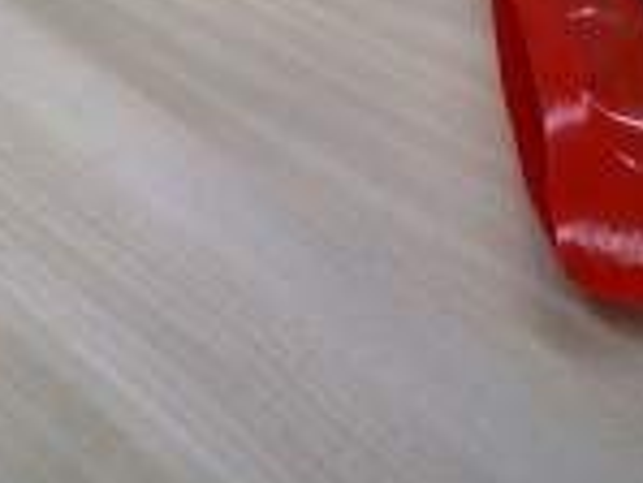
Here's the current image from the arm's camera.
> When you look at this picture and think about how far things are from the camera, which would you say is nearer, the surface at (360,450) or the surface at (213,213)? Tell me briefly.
The surface at (360,450), by the look of it.
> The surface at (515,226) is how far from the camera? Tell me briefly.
Roughly 15.1 cm from the viewpoint.
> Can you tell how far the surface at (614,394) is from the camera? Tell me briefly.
Around 13.5 cm.
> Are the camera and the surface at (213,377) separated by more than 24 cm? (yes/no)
no
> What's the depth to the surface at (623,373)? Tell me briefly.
13.7 cm from the camera.
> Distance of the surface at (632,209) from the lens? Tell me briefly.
Around 13.8 cm.
